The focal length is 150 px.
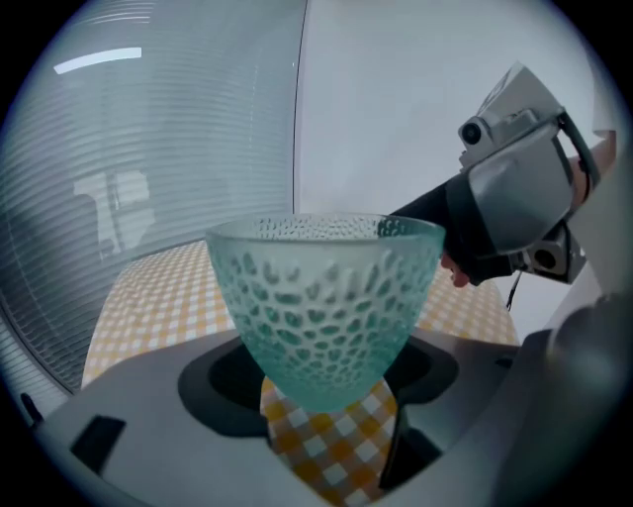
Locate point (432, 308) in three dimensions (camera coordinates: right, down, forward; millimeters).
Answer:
(135, 65, 143)

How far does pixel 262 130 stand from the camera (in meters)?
0.377

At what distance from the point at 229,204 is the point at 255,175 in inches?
4.83

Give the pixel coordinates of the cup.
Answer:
(326, 297)

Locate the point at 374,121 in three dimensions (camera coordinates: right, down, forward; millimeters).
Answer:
(182, -424, 371)

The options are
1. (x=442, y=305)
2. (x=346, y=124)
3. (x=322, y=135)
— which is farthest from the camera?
(x=322, y=135)

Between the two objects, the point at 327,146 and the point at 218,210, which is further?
the point at 327,146

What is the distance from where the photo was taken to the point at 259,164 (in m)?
0.418

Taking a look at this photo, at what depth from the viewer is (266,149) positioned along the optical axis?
413 millimetres

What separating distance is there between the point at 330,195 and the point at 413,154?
1.051 feet

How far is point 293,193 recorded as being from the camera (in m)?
0.540

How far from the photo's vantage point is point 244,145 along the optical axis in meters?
0.360

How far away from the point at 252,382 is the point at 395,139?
0.604m

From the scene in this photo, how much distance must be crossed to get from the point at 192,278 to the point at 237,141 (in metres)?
0.397

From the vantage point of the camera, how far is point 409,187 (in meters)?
0.414

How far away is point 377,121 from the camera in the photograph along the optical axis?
36.7 cm

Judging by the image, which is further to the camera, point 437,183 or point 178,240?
point 437,183

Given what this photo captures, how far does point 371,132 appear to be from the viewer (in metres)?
0.391
